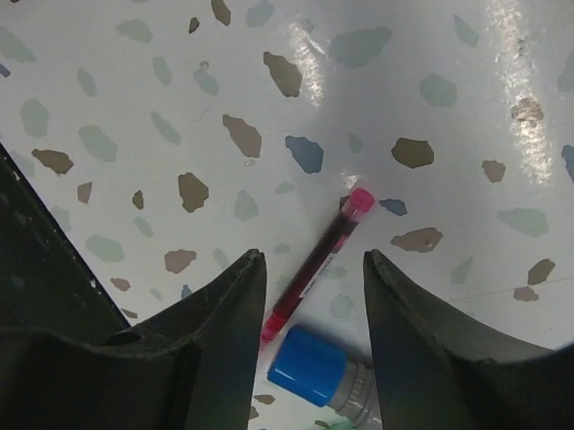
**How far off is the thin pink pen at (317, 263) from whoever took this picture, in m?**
0.188 metres

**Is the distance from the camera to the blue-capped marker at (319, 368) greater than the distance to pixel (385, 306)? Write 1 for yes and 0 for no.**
1

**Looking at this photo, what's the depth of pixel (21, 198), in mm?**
222 millimetres

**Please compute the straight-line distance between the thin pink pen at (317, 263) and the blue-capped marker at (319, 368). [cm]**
5.1 centimetres

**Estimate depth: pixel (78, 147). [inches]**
7.9 inches

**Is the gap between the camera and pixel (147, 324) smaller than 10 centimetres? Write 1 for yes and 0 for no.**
1

